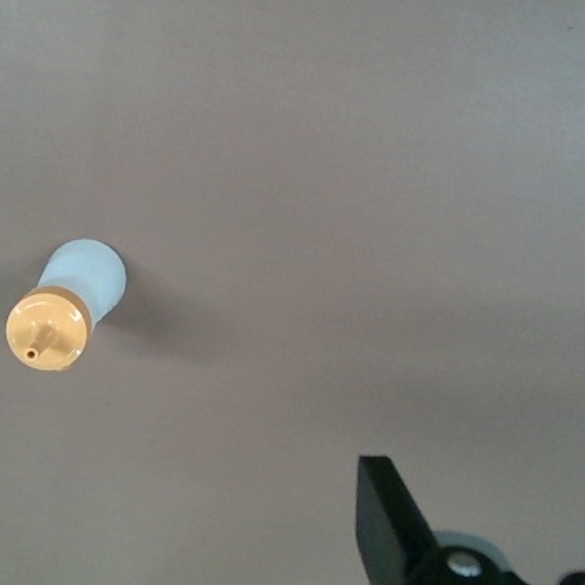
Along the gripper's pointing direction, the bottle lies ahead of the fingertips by 0.252 meters.
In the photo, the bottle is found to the left of the gripper.
